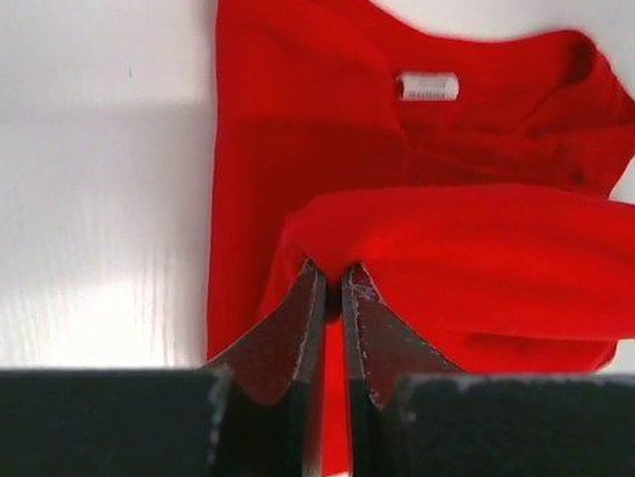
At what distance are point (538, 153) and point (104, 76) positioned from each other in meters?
0.22

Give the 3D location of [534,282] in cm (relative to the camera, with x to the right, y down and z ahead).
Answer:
(7.3, 1.5, 18.3)

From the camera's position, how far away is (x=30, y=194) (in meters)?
0.22

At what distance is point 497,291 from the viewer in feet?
0.59

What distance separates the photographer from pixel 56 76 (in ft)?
0.68

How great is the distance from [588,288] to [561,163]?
0.12 m

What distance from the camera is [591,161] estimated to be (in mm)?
301

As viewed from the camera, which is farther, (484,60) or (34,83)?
(484,60)

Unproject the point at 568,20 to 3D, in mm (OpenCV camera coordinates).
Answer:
(140, -122, 294)

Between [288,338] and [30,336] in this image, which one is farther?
[30,336]

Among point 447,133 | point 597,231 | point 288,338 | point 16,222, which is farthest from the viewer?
point 447,133

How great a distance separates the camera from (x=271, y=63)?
22.5 cm

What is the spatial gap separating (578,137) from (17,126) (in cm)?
27.1

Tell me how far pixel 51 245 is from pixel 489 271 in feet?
0.56

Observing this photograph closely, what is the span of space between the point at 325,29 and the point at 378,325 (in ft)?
0.55

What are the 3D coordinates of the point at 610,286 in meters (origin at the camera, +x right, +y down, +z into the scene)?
(0.107, 0.018, 0.198)

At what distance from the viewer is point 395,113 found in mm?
250

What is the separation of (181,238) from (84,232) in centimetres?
3.9

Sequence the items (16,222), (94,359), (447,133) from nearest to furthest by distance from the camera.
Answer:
1. (16,222)
2. (94,359)
3. (447,133)

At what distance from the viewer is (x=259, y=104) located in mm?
226

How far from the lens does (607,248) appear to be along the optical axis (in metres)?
0.19

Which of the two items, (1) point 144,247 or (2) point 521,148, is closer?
(1) point 144,247

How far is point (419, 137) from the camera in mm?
264
